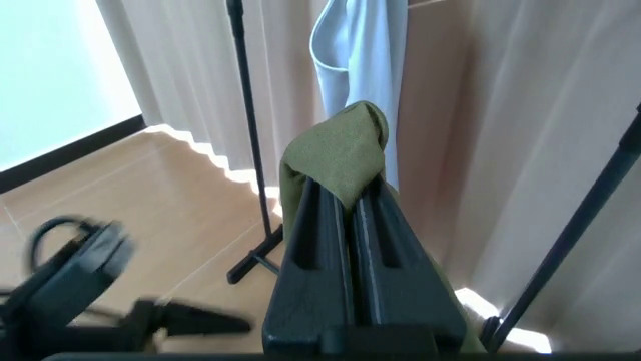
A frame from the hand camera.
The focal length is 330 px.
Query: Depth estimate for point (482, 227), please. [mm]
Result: I'd estimate 857 millimeters.
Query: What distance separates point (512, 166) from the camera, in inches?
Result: Maybe 28.0 inches.
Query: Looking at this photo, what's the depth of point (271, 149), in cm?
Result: 116.0 centimeters.
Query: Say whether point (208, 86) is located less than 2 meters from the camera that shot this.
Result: Yes
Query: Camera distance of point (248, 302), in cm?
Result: The camera is 101.1 centimeters from point (248, 302).
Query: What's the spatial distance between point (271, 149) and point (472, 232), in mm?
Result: Approximately 692 millimeters.
